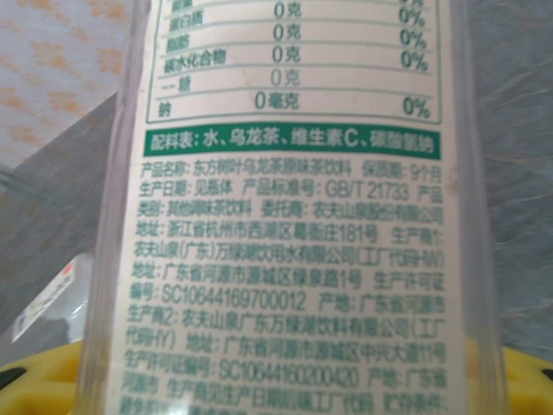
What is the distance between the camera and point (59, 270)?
41.3 centimetres

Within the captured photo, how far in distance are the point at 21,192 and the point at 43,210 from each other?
0.154 m

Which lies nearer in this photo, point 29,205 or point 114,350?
point 114,350

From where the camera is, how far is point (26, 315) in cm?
30.4

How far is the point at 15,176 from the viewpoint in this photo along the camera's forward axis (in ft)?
2.243

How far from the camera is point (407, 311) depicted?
0.051m

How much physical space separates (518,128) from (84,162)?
54.7cm

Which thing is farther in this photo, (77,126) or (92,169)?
(77,126)

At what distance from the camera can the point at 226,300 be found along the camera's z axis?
0.051 meters

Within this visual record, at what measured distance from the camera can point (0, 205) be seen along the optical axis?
657 millimetres

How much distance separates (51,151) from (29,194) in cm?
9.1

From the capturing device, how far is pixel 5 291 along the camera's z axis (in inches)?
18.53

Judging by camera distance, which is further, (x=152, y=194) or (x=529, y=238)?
(x=529, y=238)

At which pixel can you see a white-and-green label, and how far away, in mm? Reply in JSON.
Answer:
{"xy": [294, 207], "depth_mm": 53}

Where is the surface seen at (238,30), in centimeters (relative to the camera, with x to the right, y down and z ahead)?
(-0.7, -3.0, 5.9)

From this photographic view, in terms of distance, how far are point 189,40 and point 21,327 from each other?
0.349 m

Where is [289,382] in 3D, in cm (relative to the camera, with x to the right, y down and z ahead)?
(0.1, 2.5, 4.8)

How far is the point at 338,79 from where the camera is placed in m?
0.056
